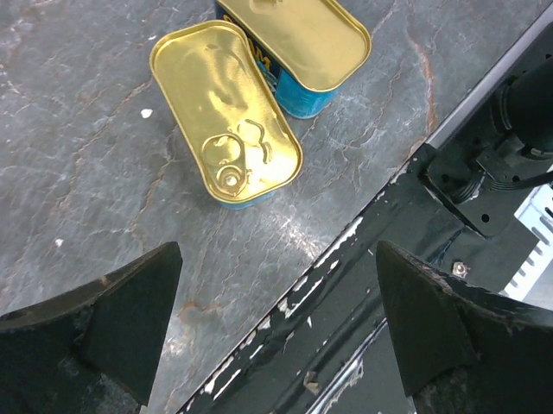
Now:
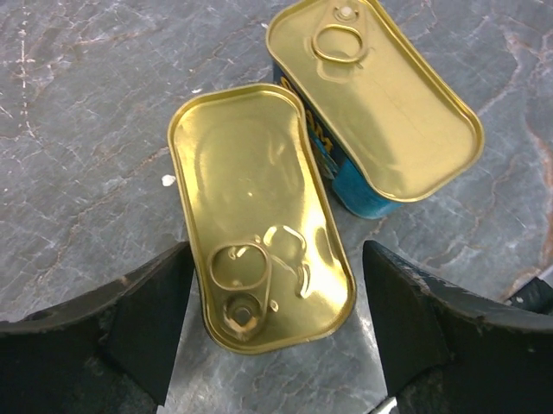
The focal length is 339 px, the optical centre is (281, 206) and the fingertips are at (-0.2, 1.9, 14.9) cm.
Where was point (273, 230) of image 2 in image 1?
[240, 123]
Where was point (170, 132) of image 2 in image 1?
[151, 64]
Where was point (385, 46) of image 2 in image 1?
out of view
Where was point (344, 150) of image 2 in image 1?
[279, 63]
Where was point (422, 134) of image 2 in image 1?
[331, 45]
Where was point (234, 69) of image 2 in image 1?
[180, 16]
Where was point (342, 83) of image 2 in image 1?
[270, 14]
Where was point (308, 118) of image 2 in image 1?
[249, 44]
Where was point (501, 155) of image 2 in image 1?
[393, 60]
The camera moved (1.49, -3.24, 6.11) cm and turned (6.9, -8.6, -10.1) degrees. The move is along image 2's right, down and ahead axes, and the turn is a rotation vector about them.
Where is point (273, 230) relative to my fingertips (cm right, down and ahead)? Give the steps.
Match in image 1: (240, 123)
Lens distortion: small
Corrected for the turn = (240, 123) rotated by (-6.9, 8.6, 10.1) degrees = (302, 164)
Shift in y = 164 - 230 = -66 px
Pixels from centre = 164 - 206 = -42 px
Depth = (focal length * move down - pixels from centre * move ahead) / shift = (339 * (-3.24) - (-42) * 6.11) / (-66) = (-1098.36 - (-256.62)) / (-66) = -841.74 / (-66) = 12.8 cm
Right of the camera = (x - centre x) * depth / focal length = (273 - 281) * 12.8 / 339 = -0.3 cm
Down from the camera = (y - centre y) * depth / focal length = (230 - 206) * 12.8 / 339 = 0.9 cm
From the fingertips = (right, down, depth) - fingertips = (-0.3, 0.9, 12.8) - (-0.2, 1.9, 14.9) = (-0.1, -1.0, -2.1) cm
Is that point where the fingertips would close? no
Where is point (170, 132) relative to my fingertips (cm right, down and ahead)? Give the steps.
Match in image 1: (151, 64)
Lens distortion: small
Corrected for the turn = (151, 64) rotated by (-6.9, 8.6, 10.1) degrees = (232, 100)
Shift in x = 232 - 170 = 62 px
Pixels from centre = 232 - 281 = -49 px
Depth = (focal length * move right - pixels from centre * move ahead) / shift = (339 * 1.49 - (-49) * 6.11) / 62 = (505.11 - (-299.39)) / 62 = 804.5 / 62 = 13.0 cm
Right of the camera = (x - centre x) * depth / focal length = (170 - 281) * 13.0 / 339 = -4.3 cm
Down from the camera = (y - centre y) * depth / focal length = (132 - 206) * 13.0 / 339 = -2.8 cm
From the fingertips = (right, down, depth) - fingertips = (-4.3, -2.8, 13.0) - (-0.2, 1.9, 14.9) = (-4.1, -4.7, -1.9) cm
Is that point where the fingertips would close? no
